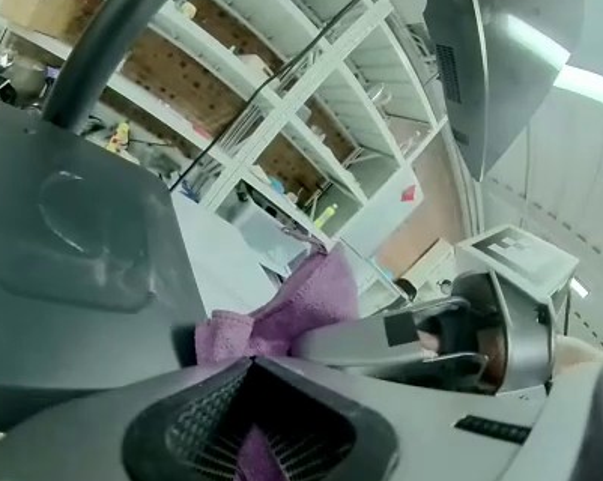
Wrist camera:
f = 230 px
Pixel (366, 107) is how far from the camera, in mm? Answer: 1358 mm
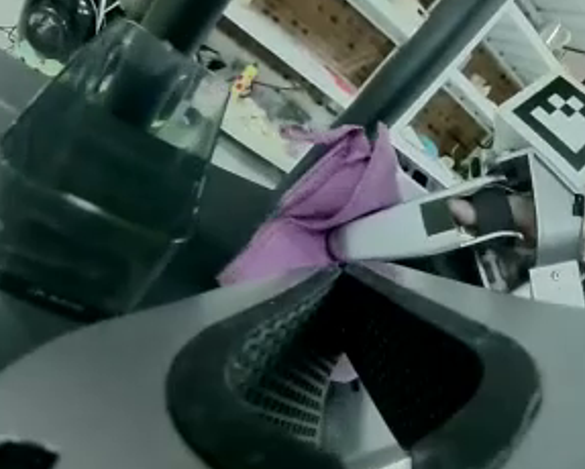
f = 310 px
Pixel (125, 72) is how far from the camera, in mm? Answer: 123 mm
